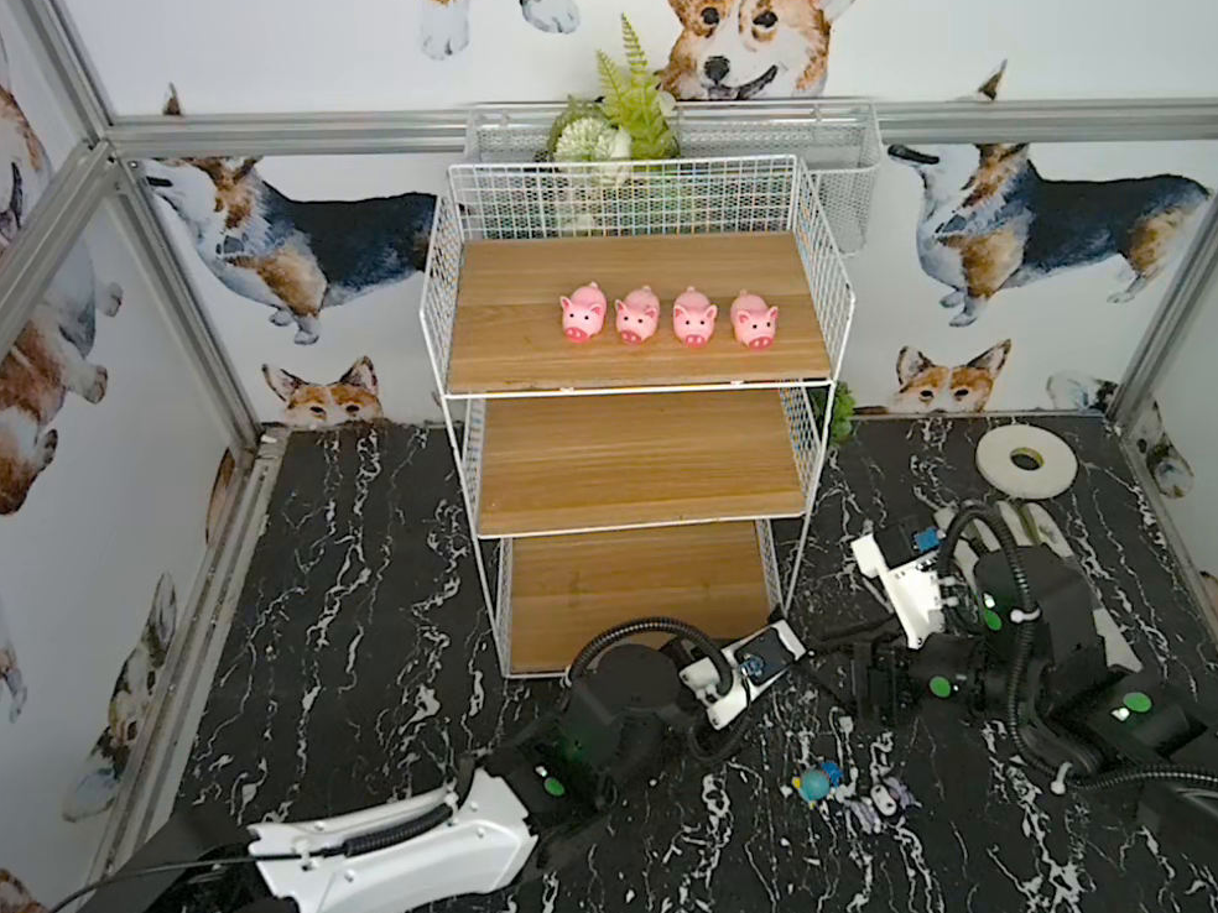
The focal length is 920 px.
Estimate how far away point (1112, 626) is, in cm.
103.0
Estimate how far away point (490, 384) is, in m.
0.69
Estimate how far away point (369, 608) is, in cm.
106.0
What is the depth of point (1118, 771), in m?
0.55
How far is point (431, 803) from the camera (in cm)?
55.3
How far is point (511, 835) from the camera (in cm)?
57.2
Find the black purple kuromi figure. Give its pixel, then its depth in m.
(888, 799), 0.879 m
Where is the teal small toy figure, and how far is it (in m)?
(813, 786), 0.898 m
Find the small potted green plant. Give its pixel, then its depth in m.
(846, 397), 1.059 m
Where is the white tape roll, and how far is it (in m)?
(1016, 458), 1.194 m
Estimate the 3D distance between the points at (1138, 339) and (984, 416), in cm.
20.8
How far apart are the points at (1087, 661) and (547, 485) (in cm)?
46.7
